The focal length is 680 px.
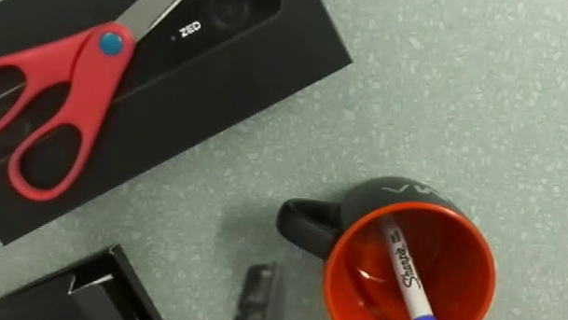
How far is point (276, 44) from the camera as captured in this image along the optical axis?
332 millimetres

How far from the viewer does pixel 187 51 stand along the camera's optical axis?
33.4 centimetres

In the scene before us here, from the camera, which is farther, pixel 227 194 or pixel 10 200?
pixel 227 194

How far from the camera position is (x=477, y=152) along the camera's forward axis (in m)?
0.42

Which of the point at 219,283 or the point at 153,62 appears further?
the point at 219,283

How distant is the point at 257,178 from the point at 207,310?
96 mm

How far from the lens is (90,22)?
0.33 metres

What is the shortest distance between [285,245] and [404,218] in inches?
3.06

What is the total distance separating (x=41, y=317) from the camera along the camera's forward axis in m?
0.39

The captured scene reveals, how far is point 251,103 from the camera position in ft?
1.12

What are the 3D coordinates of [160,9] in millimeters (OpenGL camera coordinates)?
(-56, 69, -324)

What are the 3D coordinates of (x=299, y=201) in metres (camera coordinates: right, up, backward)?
(0.009, -0.024, -0.394)

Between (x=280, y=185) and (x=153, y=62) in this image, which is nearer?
(x=153, y=62)

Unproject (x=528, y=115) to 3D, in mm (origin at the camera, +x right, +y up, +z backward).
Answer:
(150, 27, -412)

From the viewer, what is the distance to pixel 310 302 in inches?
17.55

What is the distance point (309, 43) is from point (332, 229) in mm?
98

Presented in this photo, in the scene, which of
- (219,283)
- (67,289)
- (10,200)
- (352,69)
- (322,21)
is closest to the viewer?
(322,21)

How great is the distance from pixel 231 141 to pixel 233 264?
3.19 inches

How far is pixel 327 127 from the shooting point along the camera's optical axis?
419mm

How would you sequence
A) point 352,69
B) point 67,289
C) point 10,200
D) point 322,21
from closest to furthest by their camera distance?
point 322,21 < point 10,200 < point 67,289 < point 352,69

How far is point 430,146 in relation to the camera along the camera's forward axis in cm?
41.9

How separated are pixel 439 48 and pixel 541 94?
0.227 ft
